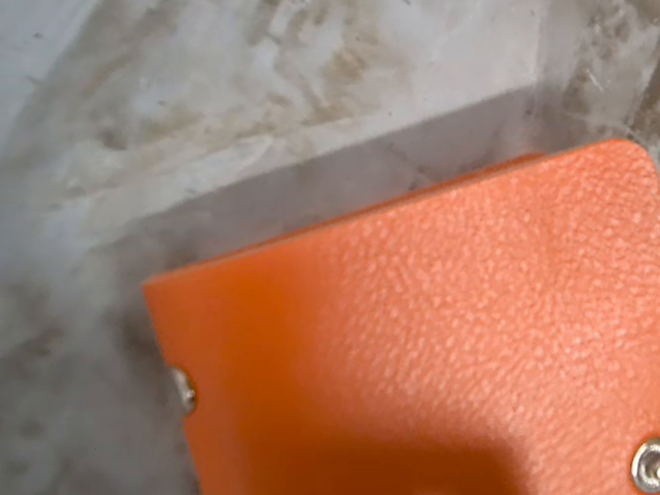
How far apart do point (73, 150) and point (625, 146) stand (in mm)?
81

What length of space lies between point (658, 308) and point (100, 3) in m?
0.095

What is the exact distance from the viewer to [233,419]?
0.097 m

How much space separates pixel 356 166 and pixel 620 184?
0.043m

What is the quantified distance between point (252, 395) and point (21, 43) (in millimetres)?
56

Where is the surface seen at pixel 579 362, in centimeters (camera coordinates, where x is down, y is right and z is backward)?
(1.7, 3.9, -10.0)

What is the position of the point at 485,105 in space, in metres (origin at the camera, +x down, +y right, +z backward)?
(-0.023, 0.027, -0.113)

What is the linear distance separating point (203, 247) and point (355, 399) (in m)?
0.032

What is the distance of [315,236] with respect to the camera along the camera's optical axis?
3.77 inches

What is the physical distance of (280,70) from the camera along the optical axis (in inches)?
4.27

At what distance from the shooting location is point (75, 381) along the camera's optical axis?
10.7cm

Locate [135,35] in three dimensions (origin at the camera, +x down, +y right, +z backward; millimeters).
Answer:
(-29, -27, -106)

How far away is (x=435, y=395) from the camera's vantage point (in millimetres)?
98

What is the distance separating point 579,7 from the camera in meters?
0.115

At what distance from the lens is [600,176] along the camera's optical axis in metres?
0.098

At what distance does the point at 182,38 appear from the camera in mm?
106

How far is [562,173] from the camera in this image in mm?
98
